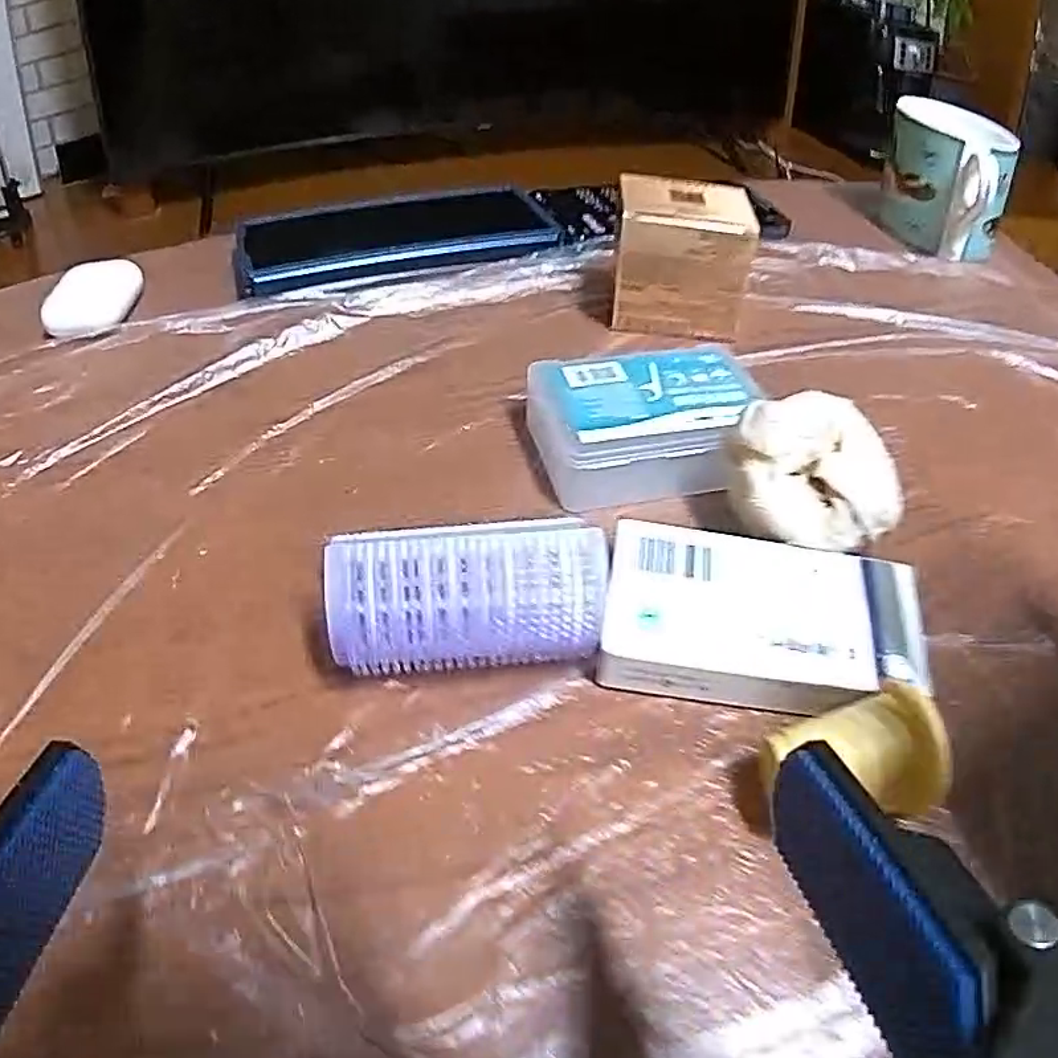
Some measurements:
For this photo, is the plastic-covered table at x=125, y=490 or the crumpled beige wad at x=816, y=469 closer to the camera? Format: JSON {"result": "crumpled beige wad"}
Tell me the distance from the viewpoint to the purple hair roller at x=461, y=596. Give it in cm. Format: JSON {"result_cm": 19.7}
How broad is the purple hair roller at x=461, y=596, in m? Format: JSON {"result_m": 0.037}
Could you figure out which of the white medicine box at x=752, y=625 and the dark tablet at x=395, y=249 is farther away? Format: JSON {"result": "dark tablet"}
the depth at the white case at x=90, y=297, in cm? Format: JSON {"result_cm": 35.1}
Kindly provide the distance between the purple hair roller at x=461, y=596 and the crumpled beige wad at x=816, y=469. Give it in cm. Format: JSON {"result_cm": 11.9}
